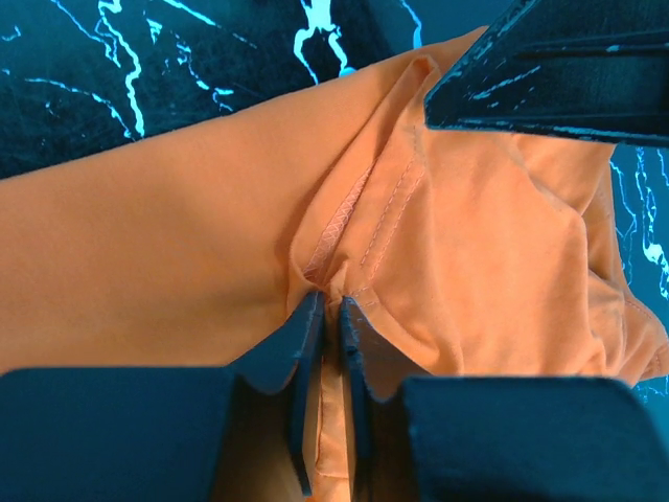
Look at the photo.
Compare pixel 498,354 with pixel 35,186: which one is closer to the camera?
Pixel 35,186
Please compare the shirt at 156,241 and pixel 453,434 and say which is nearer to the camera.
Pixel 453,434
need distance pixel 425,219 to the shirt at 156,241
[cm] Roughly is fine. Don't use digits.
Ten centimetres
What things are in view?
An orange piece of clothing or cloth, a dark surface with pale blue vein-like lines, the gripper's dark fingers, and a dark angular object at the upper right.
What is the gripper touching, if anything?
A fold of orange fabric
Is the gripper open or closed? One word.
Closed
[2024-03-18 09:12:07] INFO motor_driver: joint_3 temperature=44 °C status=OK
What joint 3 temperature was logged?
44 °C
